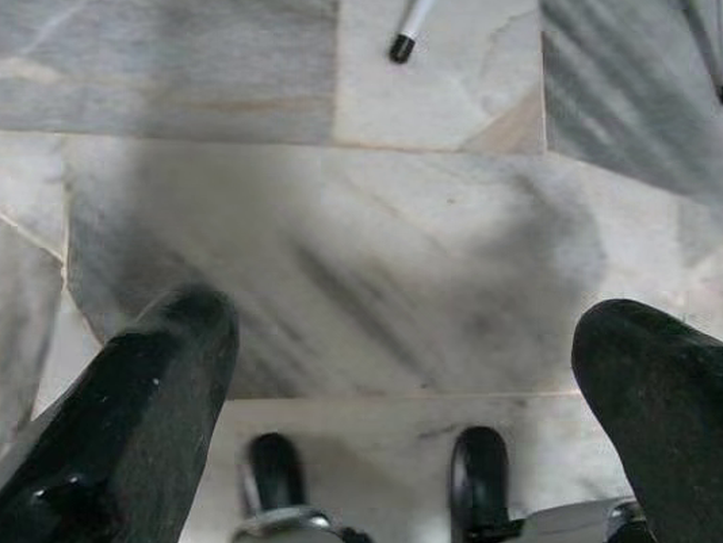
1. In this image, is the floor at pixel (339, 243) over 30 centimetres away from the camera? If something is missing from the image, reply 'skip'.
Yes
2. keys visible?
No
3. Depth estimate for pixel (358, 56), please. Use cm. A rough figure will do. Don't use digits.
Seventy-three centimetres
